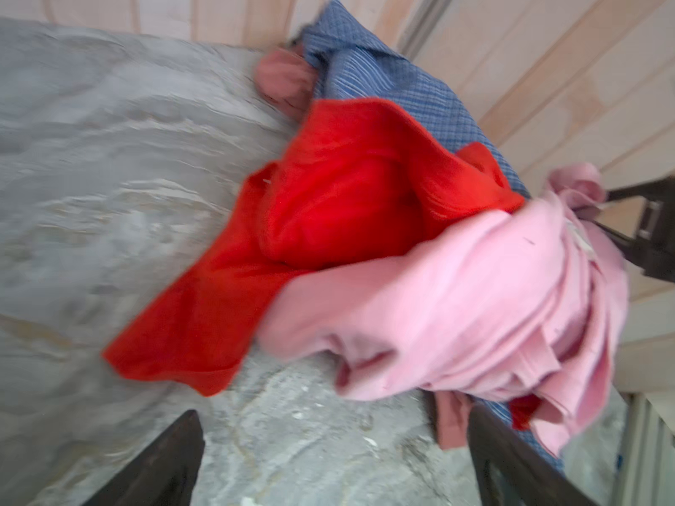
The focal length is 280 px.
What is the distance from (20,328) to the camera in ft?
0.56

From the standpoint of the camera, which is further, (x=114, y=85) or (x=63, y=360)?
(x=114, y=85)

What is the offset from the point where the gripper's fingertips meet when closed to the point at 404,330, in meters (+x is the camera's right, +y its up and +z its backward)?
(0.038, 0.014, -0.059)

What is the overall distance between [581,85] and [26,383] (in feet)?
2.29

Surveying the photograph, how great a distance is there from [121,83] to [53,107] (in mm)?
64

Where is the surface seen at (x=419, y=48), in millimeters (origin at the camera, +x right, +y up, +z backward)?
(166, 388, -590)

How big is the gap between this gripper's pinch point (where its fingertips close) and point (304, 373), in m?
0.15

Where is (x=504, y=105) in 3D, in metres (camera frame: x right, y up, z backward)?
(0.302, 0.248, -0.523)

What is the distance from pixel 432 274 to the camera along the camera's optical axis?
0.16 metres

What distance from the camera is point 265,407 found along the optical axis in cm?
21.3

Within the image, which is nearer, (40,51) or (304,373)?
(304,373)

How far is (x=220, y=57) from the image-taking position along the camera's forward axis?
36.5cm

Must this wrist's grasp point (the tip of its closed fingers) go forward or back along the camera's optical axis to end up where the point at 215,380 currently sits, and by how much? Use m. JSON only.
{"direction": "forward", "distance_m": 0.085}

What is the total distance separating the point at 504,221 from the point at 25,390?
0.984 feet

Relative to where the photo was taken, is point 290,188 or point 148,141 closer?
point 290,188

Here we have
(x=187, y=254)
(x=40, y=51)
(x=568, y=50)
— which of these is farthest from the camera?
(x=568, y=50)

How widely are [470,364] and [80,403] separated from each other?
24.1cm

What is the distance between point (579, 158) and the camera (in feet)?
1.54

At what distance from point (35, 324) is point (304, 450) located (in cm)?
19.6

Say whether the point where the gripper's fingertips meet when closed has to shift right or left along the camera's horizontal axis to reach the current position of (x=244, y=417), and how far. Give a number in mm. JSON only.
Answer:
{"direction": "left", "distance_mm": 66}

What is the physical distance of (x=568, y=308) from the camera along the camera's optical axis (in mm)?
194

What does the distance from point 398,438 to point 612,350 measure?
178 mm

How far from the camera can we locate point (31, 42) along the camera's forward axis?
258 millimetres

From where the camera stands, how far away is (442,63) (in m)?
0.58

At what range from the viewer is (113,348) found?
178mm

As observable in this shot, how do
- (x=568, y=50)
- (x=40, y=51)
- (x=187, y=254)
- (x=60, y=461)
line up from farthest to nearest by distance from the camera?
1. (x=568, y=50)
2. (x=40, y=51)
3. (x=187, y=254)
4. (x=60, y=461)

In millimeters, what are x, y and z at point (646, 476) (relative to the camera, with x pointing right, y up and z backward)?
(436, -294, -396)
